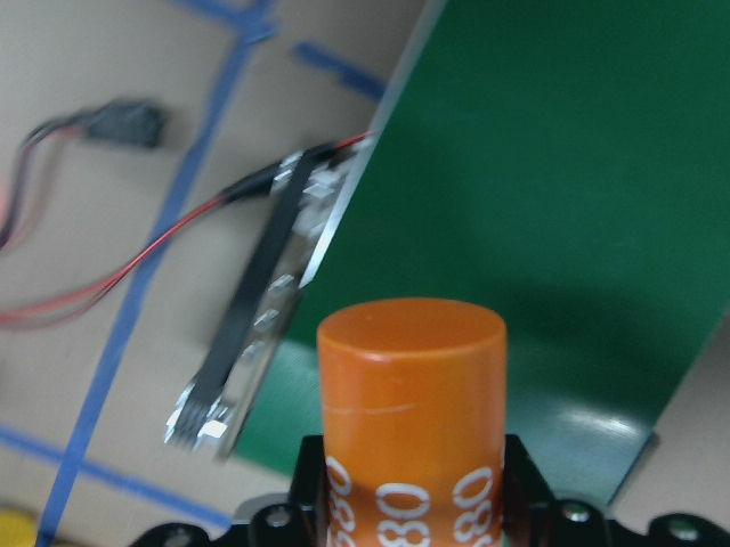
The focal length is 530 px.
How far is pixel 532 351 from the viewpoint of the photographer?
19.9cm

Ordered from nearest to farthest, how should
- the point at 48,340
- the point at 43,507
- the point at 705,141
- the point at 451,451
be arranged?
the point at 451,451 → the point at 705,141 → the point at 48,340 → the point at 43,507

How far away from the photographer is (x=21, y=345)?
273mm

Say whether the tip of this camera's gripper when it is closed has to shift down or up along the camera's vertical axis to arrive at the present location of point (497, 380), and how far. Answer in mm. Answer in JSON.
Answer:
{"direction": "up", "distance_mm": 34}

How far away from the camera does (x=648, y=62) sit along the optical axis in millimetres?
179

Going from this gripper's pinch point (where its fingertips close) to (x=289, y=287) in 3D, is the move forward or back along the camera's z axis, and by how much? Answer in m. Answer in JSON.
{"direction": "forward", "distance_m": 0.041}

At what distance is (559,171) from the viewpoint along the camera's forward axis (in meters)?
0.186

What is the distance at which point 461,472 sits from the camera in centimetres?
11.5

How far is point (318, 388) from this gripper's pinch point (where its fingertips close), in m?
0.054

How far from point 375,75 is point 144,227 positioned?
13.5 cm

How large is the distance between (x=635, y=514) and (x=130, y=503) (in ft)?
0.937

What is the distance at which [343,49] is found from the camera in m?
0.246

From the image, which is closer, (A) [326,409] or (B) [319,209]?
(A) [326,409]

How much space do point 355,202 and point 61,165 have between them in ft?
0.526

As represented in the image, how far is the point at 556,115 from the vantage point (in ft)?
0.598

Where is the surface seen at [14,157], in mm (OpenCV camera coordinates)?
(-170, -57, 253)

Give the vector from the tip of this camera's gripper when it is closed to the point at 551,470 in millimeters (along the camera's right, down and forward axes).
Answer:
(60, 19, 49)

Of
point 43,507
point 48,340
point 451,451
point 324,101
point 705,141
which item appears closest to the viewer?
point 451,451

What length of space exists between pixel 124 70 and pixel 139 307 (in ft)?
0.376

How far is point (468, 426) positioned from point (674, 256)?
0.407 feet

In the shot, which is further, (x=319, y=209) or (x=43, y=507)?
(x=43, y=507)

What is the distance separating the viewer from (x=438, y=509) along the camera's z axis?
0.112 meters

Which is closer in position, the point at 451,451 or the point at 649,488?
the point at 451,451

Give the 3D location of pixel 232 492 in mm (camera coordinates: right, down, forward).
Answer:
(-76, 121, 294)

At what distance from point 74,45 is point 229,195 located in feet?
0.319

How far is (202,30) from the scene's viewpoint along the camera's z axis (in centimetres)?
24.3

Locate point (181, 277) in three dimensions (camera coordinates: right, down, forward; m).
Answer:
(-0.094, 0.001, 0.267)
